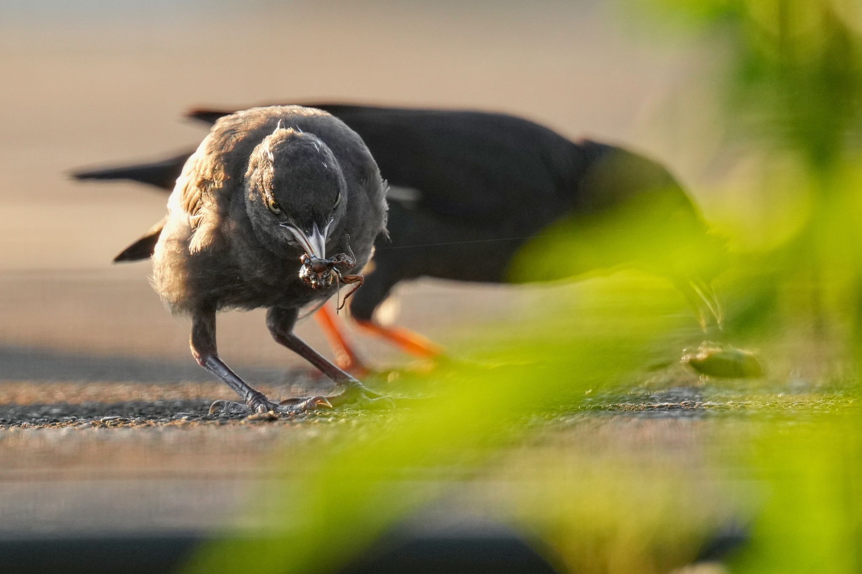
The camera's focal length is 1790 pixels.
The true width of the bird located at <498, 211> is 0.087 m.
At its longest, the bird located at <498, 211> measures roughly 0.230 m.
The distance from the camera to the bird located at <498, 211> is 0.640 m.
